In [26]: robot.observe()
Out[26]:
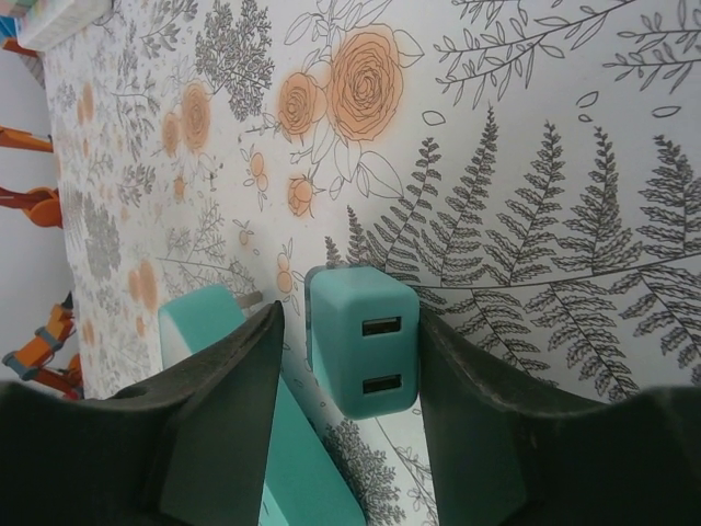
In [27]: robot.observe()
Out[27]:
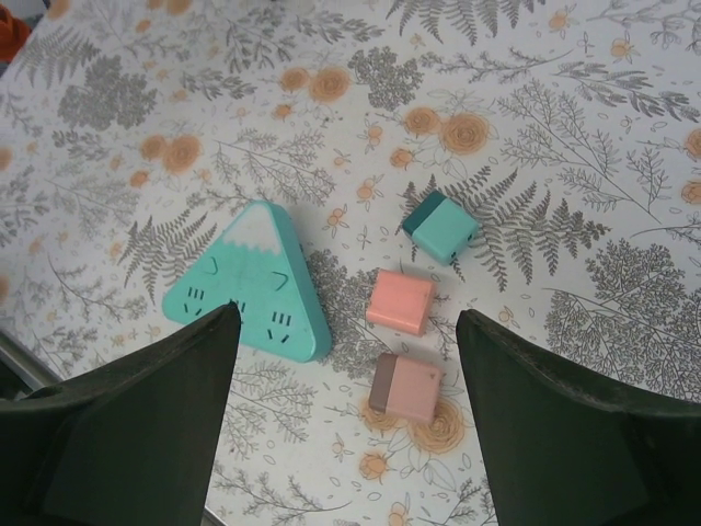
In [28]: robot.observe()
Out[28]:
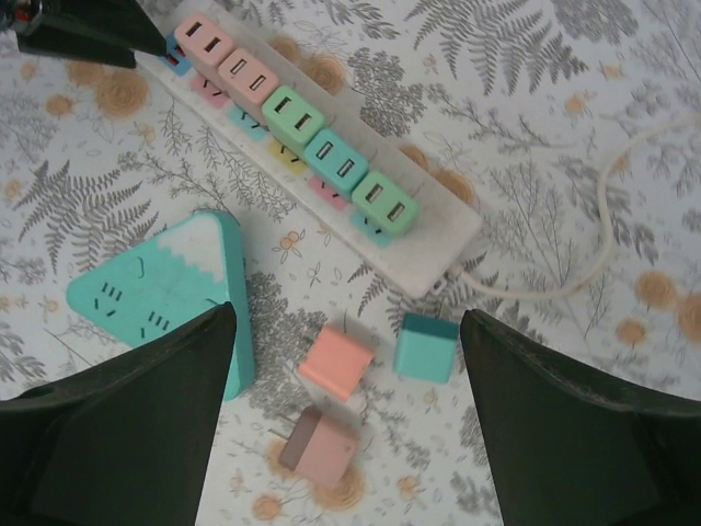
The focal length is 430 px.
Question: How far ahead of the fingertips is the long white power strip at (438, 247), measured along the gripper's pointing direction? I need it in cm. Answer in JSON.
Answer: {"value_cm": 12.8}

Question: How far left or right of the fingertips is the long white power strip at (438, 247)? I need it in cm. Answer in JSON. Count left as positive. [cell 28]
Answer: {"left_cm": -6.3}

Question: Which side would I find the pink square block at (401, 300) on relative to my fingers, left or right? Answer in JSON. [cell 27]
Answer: {"value": "right"}

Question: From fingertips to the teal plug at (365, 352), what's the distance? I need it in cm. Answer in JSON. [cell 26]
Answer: {"value_cm": 2.1}

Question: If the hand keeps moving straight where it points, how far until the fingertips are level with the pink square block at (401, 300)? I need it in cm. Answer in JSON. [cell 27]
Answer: {"value_cm": 10.0}

